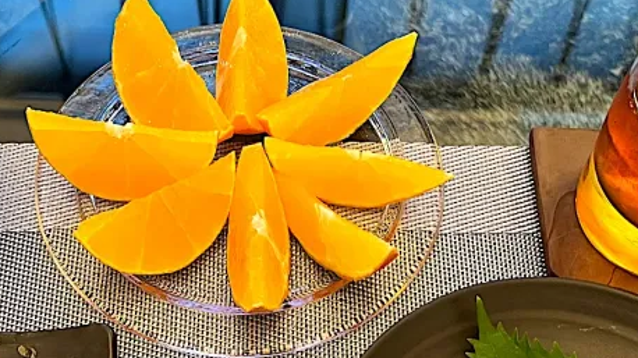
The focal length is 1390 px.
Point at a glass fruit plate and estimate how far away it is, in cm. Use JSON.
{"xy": [205, 282], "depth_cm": 53.5}
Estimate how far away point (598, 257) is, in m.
0.548
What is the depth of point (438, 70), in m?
0.618
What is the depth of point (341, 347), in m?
0.536
